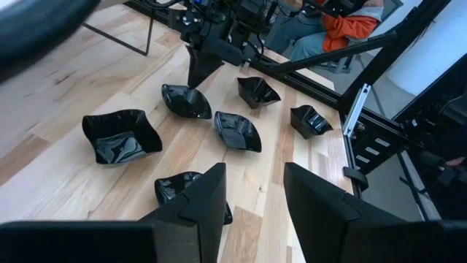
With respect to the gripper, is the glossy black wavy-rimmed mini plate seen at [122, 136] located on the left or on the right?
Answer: left
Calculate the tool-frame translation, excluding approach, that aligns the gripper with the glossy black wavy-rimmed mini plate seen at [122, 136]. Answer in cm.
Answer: left by 18.2 centimeters, down by 7.0 centimeters
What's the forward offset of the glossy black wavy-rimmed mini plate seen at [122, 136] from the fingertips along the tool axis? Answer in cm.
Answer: about 23.8 centimeters
